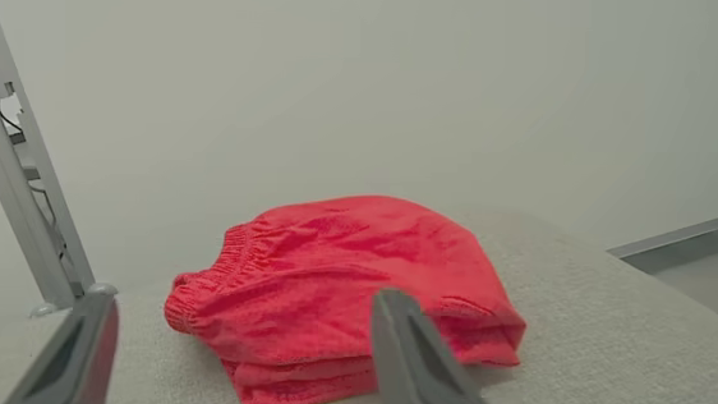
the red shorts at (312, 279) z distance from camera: 31.0 cm
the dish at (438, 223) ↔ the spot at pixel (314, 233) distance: not visible
